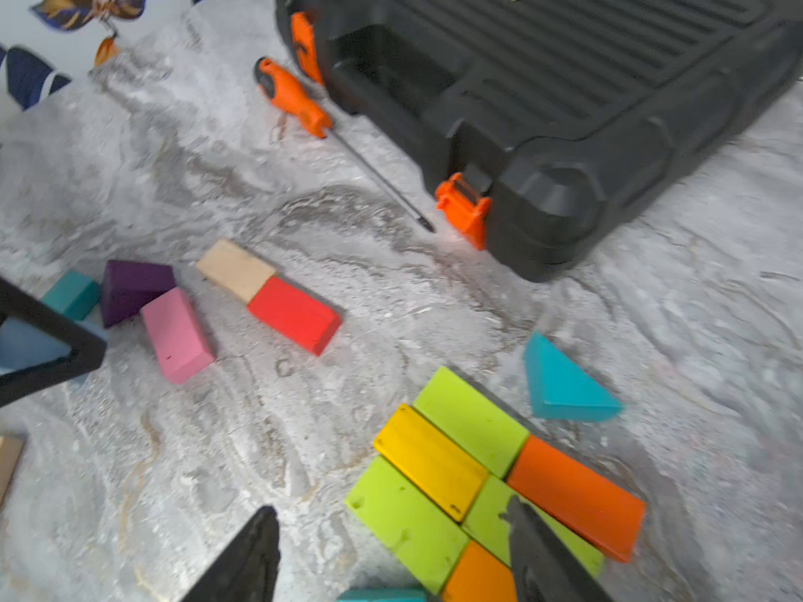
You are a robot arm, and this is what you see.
Query: find the forward offset of the screwdriver near (294,105) from the fingertips along the tool axis
I need it in millimetres. Roughly is fine. Tell me briefly.
Result: I'd say 325 millimetres.
Query: Compute the x-y correction (end-effector frame, no approach) needed to point the gripper at the shut black case near (568,86). I need it in millimetres. Roughly is fine. Tell me briefly.
Result: Roughly 106 millimetres right and 108 millimetres up.
Query: What is the two-direction offset between the gripper axis and the screwdriver near (294,105), in millimetres? Roughly is fine. Tell me briefly.
Result: Go 98 millimetres left and 102 millimetres up.
Query: If the hand keeps moving straight where it points, how far until the fingertips are level with the shut black case near (568,86), in millimetres? Roughly is fine. Tell me briefly.
Result: About 203 millimetres along the axis.
